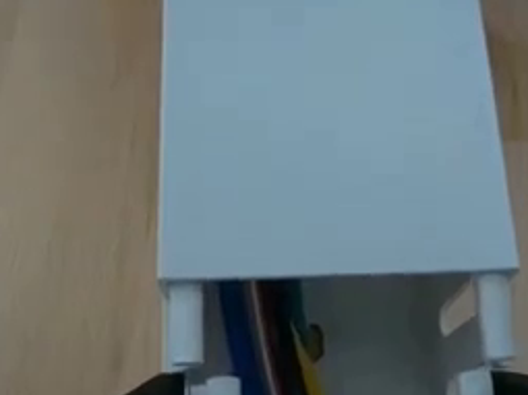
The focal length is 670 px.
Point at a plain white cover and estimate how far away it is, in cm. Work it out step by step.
Pixel: (334, 174)
Opposite edges: (162, 95), (491, 95)
Apparent span = 491 - 162 = 329 px
True span ≈ 5.0 cm
Distance = focal length * true span / apparent span = 670 * 5.0 / 329 = 10.2 cm
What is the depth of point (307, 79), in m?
0.103
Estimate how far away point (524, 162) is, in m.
0.152
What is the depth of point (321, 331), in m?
0.136
